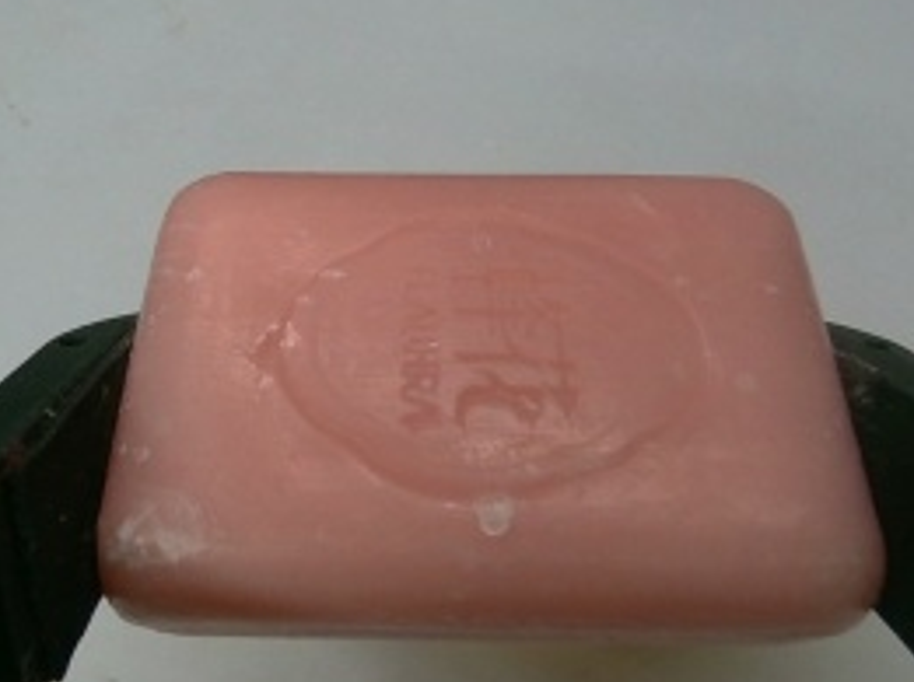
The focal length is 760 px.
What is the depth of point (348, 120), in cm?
26.4
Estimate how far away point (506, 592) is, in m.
0.069
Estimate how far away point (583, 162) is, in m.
0.237
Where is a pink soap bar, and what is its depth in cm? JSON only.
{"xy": [485, 414], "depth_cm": 7.5}
